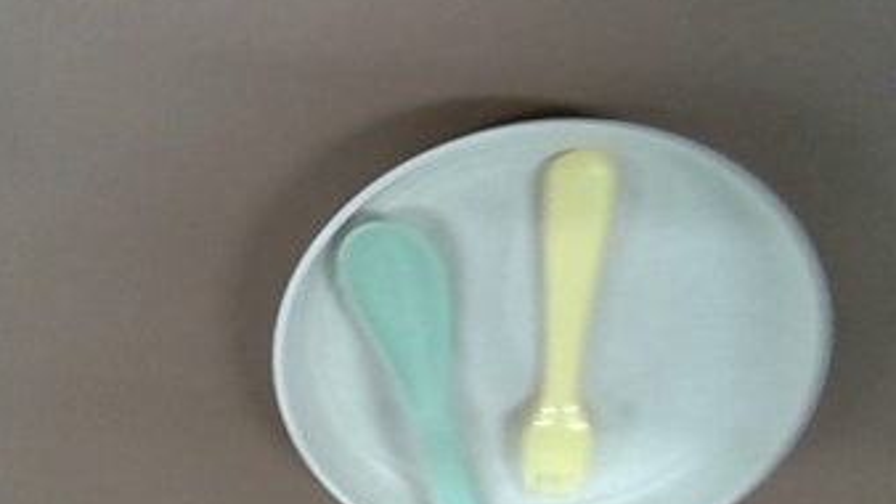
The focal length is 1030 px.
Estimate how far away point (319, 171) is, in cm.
36.5
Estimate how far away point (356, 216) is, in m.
0.366
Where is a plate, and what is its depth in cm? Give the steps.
Location: (709, 340)
Edge pixels: (274, 343), (828, 343)
Apparent size = 828 - 274 = 554 px
Real size ≈ 20.4 cm
Depth = focal length * real size / apparent size = 1030 * 20.4 / 554 = 37.9 cm
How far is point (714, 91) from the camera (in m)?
0.350
